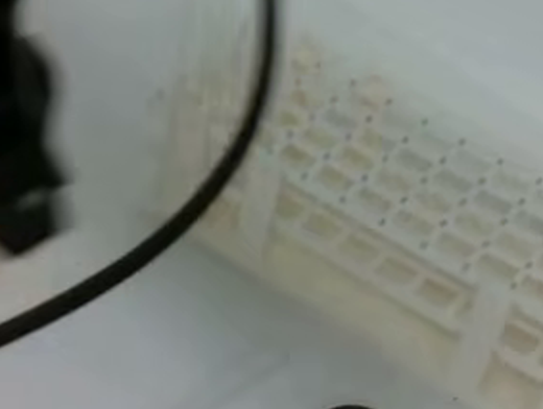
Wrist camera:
From this vantage point, how far off is the spot at pixel [269, 8]?
[A] 501 mm [B] 705 mm
[A]
Along the viewing direction, how far away is the spot at pixel [354, 285]?
[A] 1126 mm [B] 248 mm [C] 116 mm [D] 528 mm
[D]
Q: distance between the spot at pixel [398, 394] and the spot at pixel [501, 231]?
[A] 85 mm [B] 53 mm
[A]
